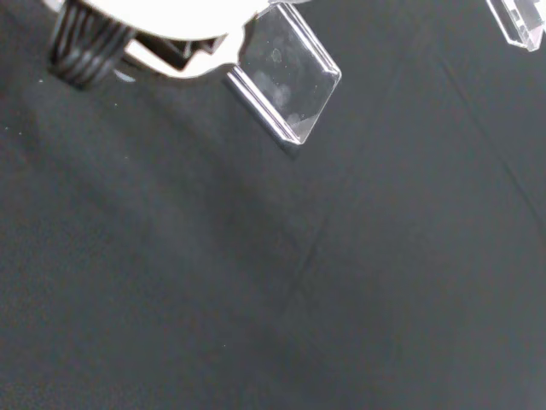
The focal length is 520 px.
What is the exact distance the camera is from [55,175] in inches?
11.35

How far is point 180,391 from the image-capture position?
0.319 metres

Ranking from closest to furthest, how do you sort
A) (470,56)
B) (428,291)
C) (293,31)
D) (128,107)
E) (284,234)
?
(128,107) → (284,234) → (293,31) → (428,291) → (470,56)

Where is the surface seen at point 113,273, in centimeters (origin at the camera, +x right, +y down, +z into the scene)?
(-9.3, 3.9, 30.1)

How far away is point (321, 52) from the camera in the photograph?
1.505ft

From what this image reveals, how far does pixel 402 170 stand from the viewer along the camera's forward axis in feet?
1.703

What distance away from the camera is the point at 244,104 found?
39.0cm

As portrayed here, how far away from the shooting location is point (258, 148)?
393 millimetres

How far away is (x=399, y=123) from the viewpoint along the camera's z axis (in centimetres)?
52.8

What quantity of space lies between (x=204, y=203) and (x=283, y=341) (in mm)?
118

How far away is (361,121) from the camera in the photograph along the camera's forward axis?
0.485m

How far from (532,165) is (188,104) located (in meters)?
0.570

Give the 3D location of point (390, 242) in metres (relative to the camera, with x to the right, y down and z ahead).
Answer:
(0.107, 0.034, 0.488)

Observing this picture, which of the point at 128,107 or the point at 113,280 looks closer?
the point at 113,280

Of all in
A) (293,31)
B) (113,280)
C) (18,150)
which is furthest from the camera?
(293,31)

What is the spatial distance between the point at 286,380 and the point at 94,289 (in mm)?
159

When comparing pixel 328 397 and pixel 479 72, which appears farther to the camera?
pixel 479 72

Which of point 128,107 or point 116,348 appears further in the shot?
point 128,107

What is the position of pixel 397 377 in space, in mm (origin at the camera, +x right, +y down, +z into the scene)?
(108, 151, 464)

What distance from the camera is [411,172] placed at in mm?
529

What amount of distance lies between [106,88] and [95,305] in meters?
0.129

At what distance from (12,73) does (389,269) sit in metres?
0.342

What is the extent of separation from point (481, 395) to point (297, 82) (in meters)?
0.380
